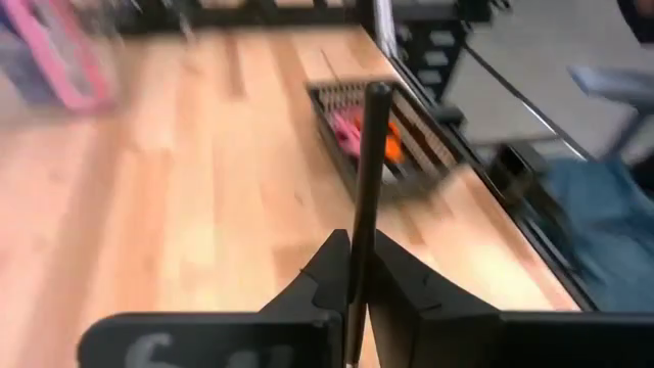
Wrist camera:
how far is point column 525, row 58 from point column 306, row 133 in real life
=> ~260.3cm
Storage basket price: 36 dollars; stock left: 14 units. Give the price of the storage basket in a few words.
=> 36 dollars
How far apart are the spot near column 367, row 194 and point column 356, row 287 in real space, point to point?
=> Around 3.0cm, point to point.
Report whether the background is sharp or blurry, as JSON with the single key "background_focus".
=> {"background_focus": "blurry"}
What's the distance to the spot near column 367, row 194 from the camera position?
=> Approximately 7.9cm.
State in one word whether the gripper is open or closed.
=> Closed
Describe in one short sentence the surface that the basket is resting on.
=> The basket is on a light wooden tabletop.
